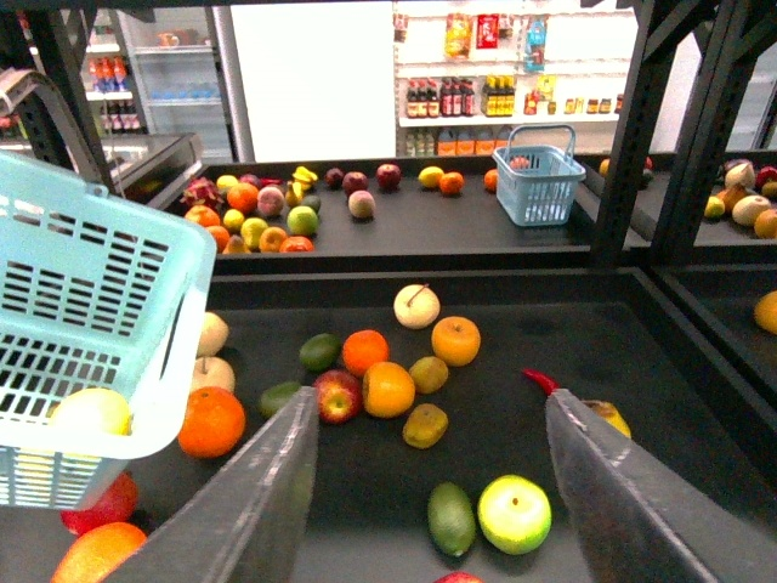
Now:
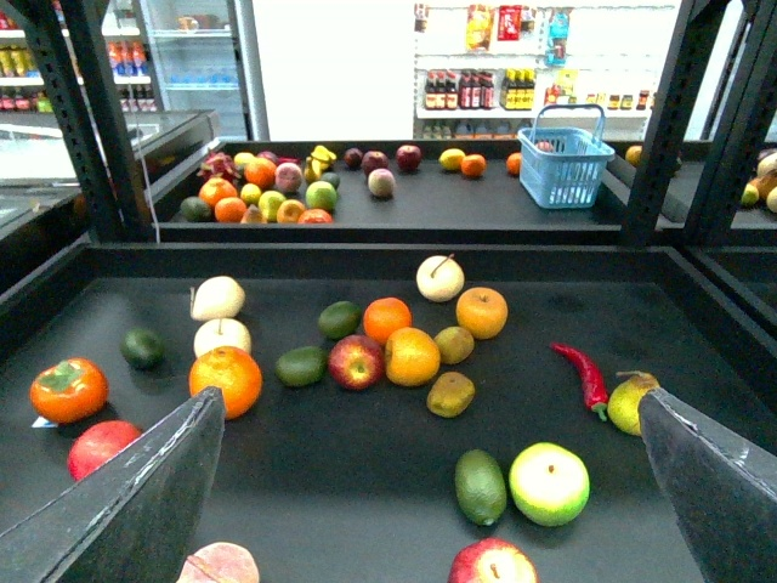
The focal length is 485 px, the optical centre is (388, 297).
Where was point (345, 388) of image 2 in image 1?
[325, 422]
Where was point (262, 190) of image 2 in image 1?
[245, 215]
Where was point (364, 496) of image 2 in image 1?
[343, 530]
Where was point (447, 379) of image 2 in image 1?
[421, 412]
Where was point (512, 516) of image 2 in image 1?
[481, 545]
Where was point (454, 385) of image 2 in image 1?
[428, 418]
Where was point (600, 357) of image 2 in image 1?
[568, 383]
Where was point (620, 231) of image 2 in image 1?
[590, 252]
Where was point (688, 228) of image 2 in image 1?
[654, 248]
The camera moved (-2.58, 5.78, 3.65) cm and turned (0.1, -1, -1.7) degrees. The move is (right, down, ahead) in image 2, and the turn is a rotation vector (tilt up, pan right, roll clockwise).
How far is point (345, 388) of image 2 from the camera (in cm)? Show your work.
Match in image 1: (325, 422)
Lens distortion: small
Corrected for the turn = (325, 422) rotated by (-0.1, 1, 1.7) degrees = (330, 421)
Shift in y = 421 − 388 = 33 px
Pixels from centre = 421 − 297 = 124 px
Depth = (focal length × move down − pixels from centre × move ahead) / shift = (485 × 5.78 − 124 × 3.65) / 33 = (2803.3 − 452.6) / 33 = 2350.7 / 33 = 71.2 cm
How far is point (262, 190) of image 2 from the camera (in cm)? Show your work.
Match in image 1: (245, 215)
Lens distortion: small
Corrected for the turn = (245, 215) rotated by (-0.1, 1, 1.7) degrees = (257, 212)
Shift in y = 212 − 190 = 22 px
Pixels from centre = 212 − 297 = -85 px
Depth = (focal length × move down − pixels from centre × move ahead) / shift = (485 × 5.78 − (-85) × 3.65) / 22 = (2803.3 − (-310.25)) / 22 = 3113.55 / 22 = 141.5 cm
